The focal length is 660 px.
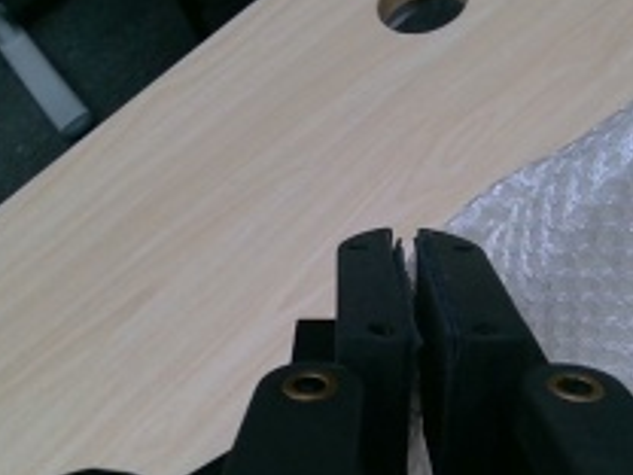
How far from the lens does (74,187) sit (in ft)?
1.207

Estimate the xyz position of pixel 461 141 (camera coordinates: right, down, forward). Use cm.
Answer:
(6.9, -4.5, 31.2)

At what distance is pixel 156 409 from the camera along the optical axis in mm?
285

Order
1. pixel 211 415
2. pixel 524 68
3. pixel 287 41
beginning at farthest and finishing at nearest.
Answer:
pixel 287 41
pixel 524 68
pixel 211 415

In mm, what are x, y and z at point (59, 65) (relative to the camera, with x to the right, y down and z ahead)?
(-514, -343, 1389)

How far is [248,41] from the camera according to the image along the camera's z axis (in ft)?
1.278

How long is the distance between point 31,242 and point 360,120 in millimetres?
183

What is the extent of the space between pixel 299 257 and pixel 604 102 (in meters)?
0.158

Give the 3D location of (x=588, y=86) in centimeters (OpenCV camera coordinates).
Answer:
(12.8, -7.1, 30.8)

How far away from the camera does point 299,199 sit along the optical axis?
12.64 inches

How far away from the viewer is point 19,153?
1.314 meters

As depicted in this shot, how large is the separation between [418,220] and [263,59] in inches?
5.66

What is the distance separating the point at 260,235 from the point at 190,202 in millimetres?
47

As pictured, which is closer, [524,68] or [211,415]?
[211,415]

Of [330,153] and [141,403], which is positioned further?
[330,153]

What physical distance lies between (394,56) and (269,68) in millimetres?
70

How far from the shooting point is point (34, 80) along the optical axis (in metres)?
1.332

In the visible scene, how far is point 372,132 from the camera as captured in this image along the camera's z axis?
1.082 feet

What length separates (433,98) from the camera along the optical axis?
0.330 m

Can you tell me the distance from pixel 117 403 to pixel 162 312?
1.79 inches

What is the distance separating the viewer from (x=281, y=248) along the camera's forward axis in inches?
12.19

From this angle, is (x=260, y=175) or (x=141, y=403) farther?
(x=260, y=175)

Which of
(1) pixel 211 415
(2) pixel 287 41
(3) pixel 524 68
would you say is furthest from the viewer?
(2) pixel 287 41
